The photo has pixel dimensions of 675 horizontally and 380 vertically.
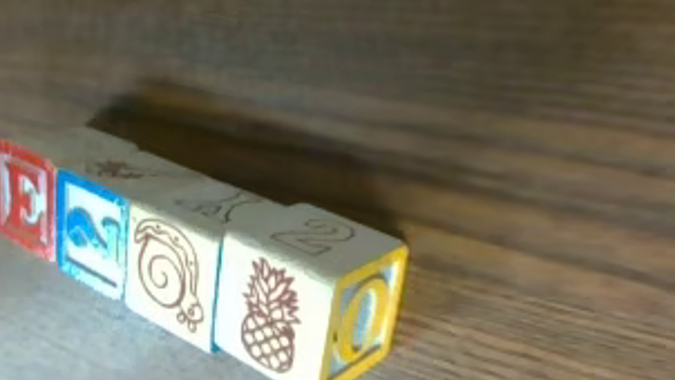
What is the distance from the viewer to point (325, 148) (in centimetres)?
17.6

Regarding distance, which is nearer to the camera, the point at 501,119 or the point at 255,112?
the point at 501,119

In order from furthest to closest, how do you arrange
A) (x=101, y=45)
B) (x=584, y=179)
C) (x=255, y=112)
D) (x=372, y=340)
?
(x=101, y=45) > (x=255, y=112) > (x=372, y=340) > (x=584, y=179)

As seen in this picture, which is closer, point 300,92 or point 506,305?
point 506,305

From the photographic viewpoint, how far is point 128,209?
17.3 cm

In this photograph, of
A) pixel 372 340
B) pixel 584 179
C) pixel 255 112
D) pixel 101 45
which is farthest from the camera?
pixel 101 45

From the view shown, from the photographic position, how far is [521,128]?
0.147 metres

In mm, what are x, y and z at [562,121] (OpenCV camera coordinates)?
(43, -13, 143)

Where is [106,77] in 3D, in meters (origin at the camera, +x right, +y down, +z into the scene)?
(-0.071, -0.034, 0.218)

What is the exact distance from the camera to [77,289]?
24.8 centimetres

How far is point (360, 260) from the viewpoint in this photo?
154mm

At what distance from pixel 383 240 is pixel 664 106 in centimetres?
6.5

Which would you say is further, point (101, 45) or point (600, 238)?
point (101, 45)

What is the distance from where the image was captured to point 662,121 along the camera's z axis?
13.2 centimetres

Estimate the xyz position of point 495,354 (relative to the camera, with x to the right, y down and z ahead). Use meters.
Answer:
(0.034, 0.036, 0.160)

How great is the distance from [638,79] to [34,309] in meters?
0.224

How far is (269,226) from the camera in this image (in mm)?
165

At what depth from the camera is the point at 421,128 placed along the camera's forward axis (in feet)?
0.526

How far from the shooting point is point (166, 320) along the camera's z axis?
0.174 metres

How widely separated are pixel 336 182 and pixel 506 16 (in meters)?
0.056

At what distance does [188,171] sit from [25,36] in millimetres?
89

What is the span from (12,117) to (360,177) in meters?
0.146
